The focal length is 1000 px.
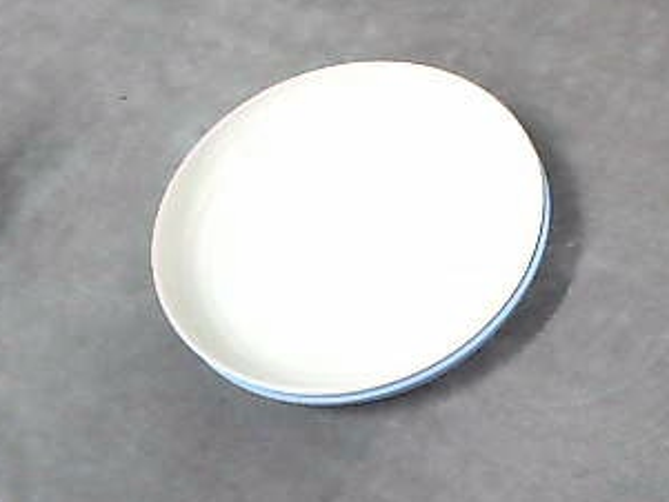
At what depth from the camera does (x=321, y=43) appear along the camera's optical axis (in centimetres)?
64.3

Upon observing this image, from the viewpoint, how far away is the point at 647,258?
47.3 centimetres

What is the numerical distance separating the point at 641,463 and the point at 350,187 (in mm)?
219

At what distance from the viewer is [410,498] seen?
1.444 ft

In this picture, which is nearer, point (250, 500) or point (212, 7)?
point (250, 500)

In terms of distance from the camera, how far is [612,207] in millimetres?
498

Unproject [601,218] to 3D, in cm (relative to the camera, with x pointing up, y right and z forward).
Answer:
(1.7, 13.4, 49.5)

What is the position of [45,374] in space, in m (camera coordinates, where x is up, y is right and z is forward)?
(-0.067, -0.155, 0.554)

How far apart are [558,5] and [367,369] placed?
10.44 inches

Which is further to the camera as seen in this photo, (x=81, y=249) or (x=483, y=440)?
(x=81, y=249)

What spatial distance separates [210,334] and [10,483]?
12.8cm

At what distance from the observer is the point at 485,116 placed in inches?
20.41

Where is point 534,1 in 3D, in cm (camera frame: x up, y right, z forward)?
(14.9, 12.0, 60.4)

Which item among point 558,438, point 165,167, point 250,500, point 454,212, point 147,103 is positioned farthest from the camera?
point 147,103

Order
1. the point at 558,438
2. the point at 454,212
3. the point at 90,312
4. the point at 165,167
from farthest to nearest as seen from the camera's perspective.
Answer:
the point at 165,167 → the point at 90,312 → the point at 454,212 → the point at 558,438

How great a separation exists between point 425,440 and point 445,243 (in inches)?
4.09

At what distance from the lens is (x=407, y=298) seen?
0.489 metres

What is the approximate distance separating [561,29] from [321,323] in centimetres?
23.0

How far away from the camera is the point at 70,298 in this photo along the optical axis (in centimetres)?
58.2

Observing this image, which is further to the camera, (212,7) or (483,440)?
(212,7)

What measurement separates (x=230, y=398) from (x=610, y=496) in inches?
7.75

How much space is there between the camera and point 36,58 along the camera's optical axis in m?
0.725

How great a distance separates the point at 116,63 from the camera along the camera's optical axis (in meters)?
0.694
